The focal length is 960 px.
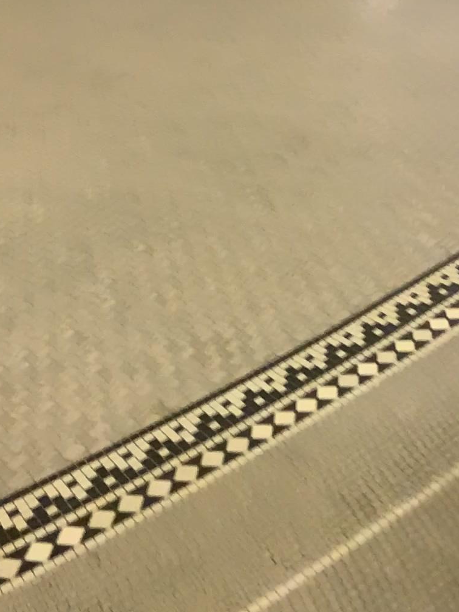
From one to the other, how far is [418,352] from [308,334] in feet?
0.84

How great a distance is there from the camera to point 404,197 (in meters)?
2.87

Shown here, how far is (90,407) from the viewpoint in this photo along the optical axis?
2121 millimetres

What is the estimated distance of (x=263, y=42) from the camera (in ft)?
14.0

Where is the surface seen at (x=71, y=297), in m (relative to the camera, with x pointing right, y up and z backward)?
(-0.41, 0.02, -2.52)

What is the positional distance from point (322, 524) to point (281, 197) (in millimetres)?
1358

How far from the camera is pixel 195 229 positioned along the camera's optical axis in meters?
2.79

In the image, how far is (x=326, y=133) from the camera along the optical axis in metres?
3.34

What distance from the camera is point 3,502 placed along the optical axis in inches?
74.3

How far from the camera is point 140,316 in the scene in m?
2.42

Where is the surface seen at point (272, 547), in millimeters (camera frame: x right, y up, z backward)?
(76, -429, -1745)

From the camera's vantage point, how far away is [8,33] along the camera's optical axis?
4.62 metres

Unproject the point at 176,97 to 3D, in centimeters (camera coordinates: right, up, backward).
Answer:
(-21, 82, -375)

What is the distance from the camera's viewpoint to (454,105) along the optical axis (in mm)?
3465

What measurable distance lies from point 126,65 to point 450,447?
269 centimetres
